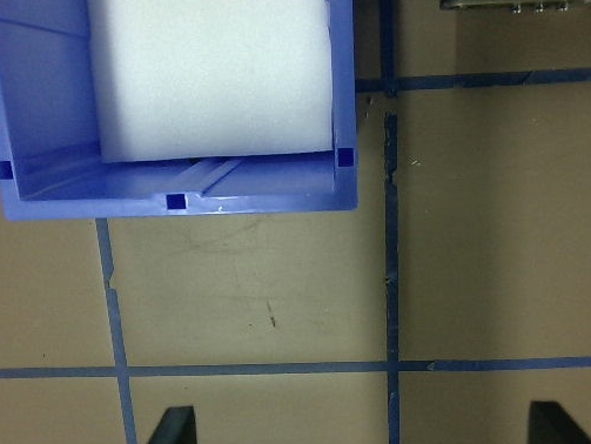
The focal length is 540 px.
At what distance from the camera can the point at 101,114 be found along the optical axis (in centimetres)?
40.0

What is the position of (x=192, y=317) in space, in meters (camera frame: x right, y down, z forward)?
(-0.089, 0.083, 0.474)

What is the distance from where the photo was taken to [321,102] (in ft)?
1.26

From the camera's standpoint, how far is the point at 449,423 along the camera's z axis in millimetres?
478

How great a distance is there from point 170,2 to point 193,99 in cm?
6.6

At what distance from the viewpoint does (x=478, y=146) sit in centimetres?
41.5

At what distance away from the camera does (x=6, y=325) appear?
492mm

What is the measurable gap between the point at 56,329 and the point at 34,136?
0.736 feet

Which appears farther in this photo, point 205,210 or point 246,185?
point 246,185

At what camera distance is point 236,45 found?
0.38m

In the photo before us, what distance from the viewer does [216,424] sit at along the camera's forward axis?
0.50 metres

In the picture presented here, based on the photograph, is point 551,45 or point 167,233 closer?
point 551,45

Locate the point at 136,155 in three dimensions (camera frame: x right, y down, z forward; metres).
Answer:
(-0.116, -0.049, 0.404)

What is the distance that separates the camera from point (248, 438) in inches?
19.69

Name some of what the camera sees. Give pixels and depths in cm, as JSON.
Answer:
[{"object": "bin", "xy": [41, 115], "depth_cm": 33.5}]

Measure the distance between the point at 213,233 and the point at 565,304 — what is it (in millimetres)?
298

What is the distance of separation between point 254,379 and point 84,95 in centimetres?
27.3

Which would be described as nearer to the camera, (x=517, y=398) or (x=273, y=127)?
(x=273, y=127)
